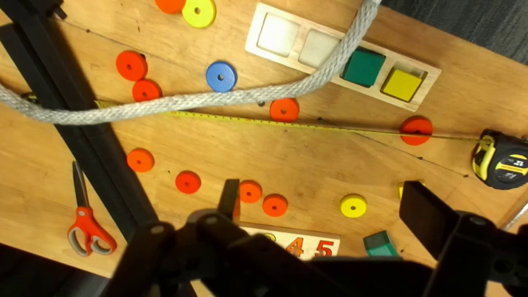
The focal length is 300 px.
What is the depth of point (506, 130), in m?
0.369
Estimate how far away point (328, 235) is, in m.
0.471
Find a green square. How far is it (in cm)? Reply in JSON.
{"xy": [363, 67], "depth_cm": 32.7}
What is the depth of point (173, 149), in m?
0.432
